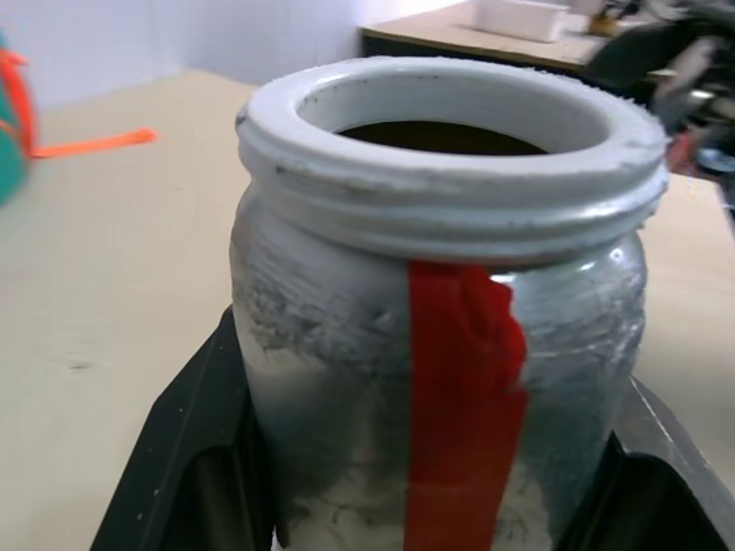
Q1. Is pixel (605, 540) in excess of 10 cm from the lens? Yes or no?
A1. No

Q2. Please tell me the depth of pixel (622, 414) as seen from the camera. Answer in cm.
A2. 6.5

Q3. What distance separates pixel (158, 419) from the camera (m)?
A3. 0.061

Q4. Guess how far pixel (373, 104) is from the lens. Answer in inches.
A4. 2.6

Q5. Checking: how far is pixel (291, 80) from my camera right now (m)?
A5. 0.061

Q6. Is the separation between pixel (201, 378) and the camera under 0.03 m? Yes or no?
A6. No

